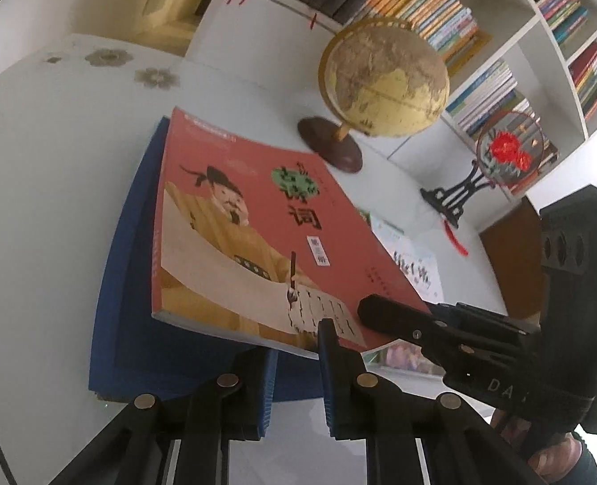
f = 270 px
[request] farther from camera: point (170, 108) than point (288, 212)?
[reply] yep
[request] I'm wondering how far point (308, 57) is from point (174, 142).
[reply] 381 millimeters
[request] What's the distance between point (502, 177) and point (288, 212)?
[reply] 632 millimeters
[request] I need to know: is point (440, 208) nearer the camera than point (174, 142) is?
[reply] nope
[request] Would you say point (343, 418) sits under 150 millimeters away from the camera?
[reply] yep
